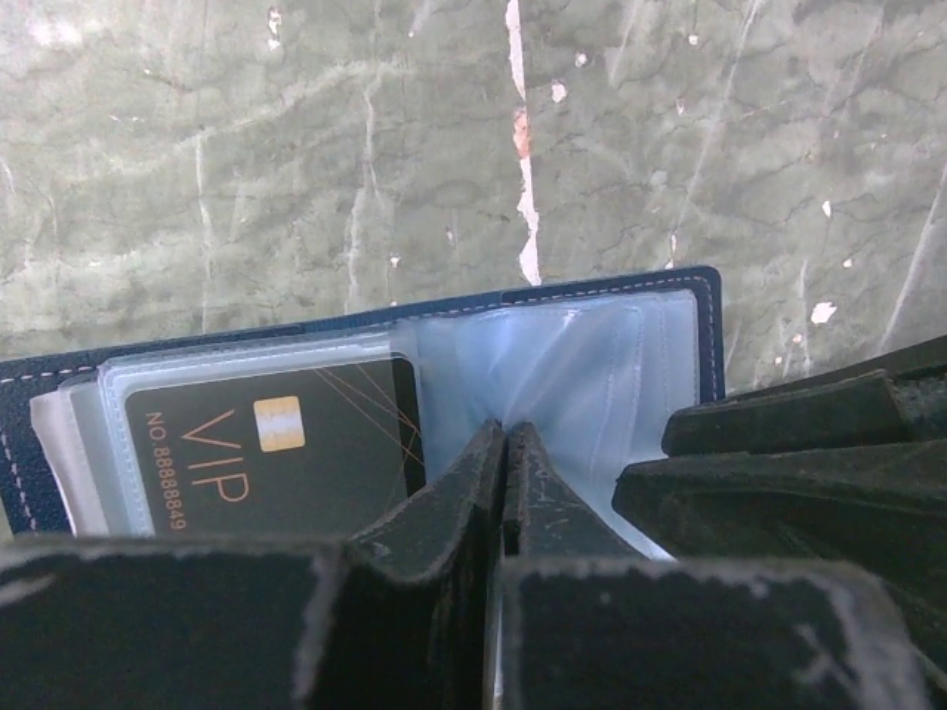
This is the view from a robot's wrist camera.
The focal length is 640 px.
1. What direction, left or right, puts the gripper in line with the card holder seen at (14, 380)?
left
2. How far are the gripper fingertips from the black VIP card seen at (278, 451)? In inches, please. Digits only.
2.0
